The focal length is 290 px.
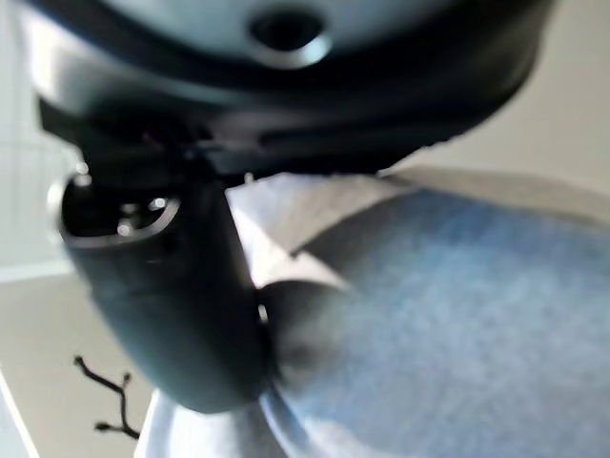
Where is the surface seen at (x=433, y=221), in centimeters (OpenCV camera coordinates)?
(3.8, -0.5, 8.5)

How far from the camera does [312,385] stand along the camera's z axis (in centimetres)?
9.4

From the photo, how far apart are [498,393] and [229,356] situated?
0.076 m

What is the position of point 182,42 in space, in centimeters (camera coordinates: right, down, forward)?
(-2.0, -3.2, 4.7)

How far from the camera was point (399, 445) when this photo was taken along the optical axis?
0.088 m

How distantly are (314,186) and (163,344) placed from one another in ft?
0.204

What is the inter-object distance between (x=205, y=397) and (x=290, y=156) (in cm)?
7.6

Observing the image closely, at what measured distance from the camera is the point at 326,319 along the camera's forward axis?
3.58 inches

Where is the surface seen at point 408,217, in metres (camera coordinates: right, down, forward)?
(0.031, -0.007, 0.086)

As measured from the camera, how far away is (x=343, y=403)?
9.2cm

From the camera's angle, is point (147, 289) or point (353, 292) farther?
point (353, 292)

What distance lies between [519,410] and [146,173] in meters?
0.111

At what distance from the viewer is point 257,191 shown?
99mm

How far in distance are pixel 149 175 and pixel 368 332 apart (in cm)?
7.2

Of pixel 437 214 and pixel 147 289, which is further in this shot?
pixel 437 214

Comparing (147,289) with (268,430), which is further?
(268,430)

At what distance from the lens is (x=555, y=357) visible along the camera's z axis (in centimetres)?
7.4

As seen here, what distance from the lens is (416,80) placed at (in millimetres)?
52

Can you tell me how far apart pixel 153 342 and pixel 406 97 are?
0.082 m

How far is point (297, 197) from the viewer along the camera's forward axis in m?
0.095

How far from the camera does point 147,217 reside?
0.066 meters
